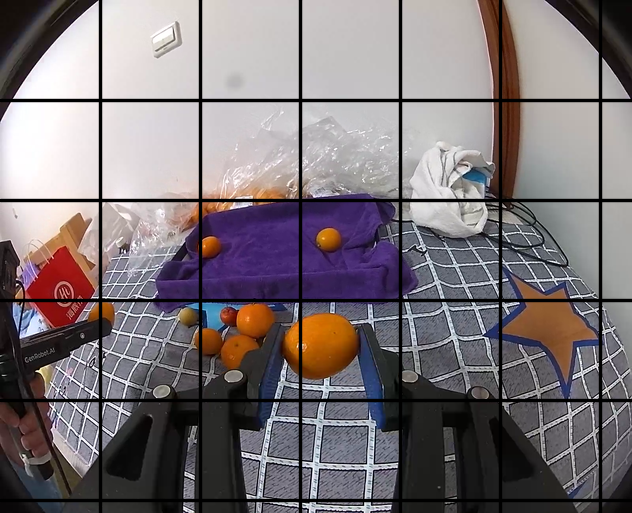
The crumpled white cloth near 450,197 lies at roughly 311 mm from the camera.
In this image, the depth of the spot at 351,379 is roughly 206 mm.
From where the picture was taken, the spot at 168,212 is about 462 mm away.
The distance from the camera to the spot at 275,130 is 490 mm.
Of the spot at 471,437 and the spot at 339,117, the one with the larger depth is the spot at 339,117.
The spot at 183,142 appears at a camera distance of 504 mm.
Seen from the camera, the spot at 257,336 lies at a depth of 239 mm.
